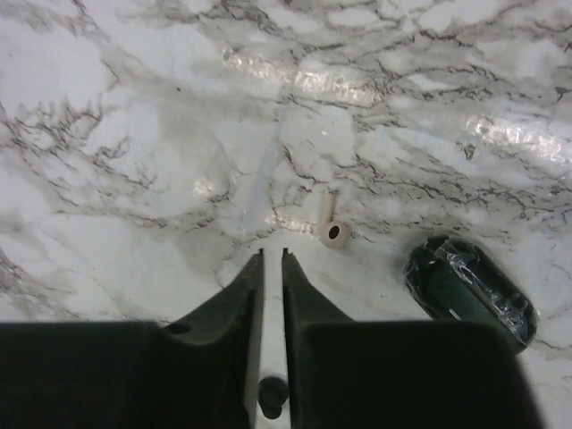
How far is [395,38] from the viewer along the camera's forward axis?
0.167m

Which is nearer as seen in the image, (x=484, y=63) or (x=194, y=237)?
(x=484, y=63)

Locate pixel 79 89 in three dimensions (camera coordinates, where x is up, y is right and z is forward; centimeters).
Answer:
(8.4, -13.9, 23.0)

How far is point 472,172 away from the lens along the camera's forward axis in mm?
169

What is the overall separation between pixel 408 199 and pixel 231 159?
0.102m

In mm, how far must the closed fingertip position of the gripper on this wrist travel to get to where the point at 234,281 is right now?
39

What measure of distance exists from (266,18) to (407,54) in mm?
75

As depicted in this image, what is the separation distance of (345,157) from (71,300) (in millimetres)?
240

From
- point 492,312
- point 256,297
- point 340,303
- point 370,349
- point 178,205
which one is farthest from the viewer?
point 178,205

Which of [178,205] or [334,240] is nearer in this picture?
[334,240]

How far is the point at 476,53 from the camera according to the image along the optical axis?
0.519 ft

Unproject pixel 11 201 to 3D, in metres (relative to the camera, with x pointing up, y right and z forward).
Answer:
(0.012, -0.218, 0.272)

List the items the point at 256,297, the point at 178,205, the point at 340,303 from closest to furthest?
the point at 256,297 < the point at 340,303 < the point at 178,205

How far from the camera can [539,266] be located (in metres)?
0.169

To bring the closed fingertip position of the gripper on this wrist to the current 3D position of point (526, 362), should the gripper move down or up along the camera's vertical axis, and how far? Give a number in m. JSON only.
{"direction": "down", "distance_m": 0.056}

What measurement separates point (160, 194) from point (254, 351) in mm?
157

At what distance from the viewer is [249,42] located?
0.620ft

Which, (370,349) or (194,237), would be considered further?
(194,237)

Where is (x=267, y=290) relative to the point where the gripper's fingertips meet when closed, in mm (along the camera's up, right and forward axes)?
(-27, -7, 69)

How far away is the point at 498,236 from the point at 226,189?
0.487 feet

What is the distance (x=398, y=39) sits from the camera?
0.167 m

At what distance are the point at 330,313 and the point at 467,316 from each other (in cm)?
10.6

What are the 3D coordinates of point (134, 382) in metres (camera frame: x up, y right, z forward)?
(-0.016, -0.014, 0.033)

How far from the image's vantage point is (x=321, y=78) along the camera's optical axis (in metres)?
0.182

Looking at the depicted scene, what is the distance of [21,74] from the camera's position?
0.242m

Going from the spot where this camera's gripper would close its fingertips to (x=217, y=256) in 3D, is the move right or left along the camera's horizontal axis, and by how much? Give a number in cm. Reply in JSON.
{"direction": "left", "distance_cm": 3.9}

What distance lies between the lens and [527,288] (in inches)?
6.77
